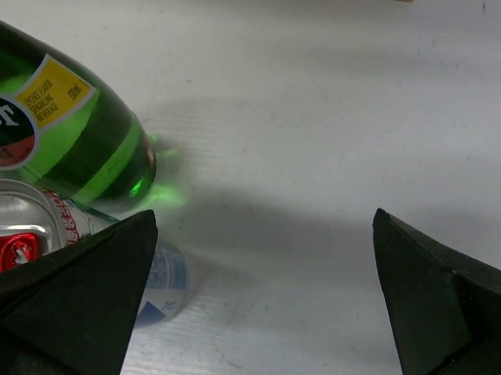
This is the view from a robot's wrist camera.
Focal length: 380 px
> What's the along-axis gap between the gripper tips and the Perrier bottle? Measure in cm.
2.5 cm
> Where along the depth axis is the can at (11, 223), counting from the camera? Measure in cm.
11.1 cm
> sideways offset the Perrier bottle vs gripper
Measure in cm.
left by 8.4 cm
